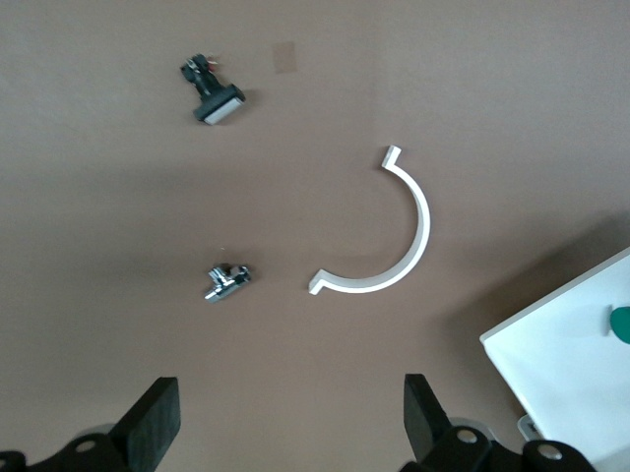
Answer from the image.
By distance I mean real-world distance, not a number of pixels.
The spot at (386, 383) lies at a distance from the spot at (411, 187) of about 271 millimetres.
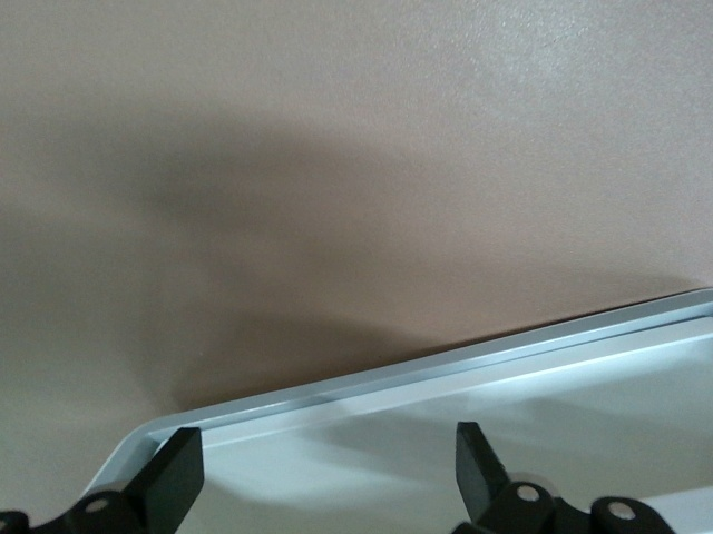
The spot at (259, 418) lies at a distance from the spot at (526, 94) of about 174 millimetres.
